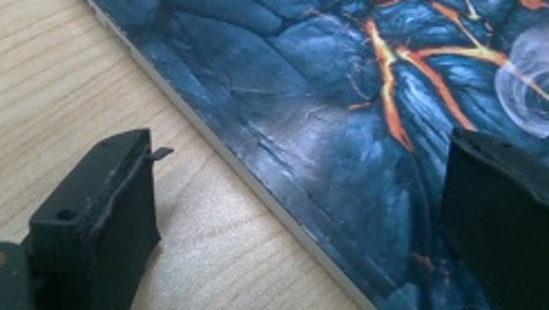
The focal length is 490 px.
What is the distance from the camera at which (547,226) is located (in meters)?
0.070

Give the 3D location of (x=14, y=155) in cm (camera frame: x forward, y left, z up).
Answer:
(10.9, 6.0, 0.0)

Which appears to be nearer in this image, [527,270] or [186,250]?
[527,270]

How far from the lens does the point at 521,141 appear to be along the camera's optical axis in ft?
0.400

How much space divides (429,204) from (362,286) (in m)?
0.025

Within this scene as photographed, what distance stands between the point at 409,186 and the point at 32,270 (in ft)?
0.262

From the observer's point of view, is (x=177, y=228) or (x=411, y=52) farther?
(x=411, y=52)

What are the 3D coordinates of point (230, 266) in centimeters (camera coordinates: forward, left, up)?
(10.5, 1.0, -2.4)

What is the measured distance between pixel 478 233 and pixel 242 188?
52mm

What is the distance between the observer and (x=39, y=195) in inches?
4.14

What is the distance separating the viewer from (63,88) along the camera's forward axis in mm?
119

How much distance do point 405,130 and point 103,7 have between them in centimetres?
8.3

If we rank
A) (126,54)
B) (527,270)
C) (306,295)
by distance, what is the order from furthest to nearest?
(126,54), (306,295), (527,270)

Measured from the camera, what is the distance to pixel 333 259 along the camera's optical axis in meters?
0.101

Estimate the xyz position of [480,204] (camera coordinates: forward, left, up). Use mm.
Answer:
(84, -35, -8)

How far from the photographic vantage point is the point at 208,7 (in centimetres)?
12.7

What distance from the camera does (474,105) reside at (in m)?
0.125

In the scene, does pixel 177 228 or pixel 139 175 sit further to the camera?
pixel 177 228

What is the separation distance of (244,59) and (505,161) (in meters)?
0.066

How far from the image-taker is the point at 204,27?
0.124 metres

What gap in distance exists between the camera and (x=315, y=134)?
0.114 metres

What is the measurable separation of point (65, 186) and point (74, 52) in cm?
6.6

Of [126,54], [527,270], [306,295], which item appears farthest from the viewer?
[126,54]
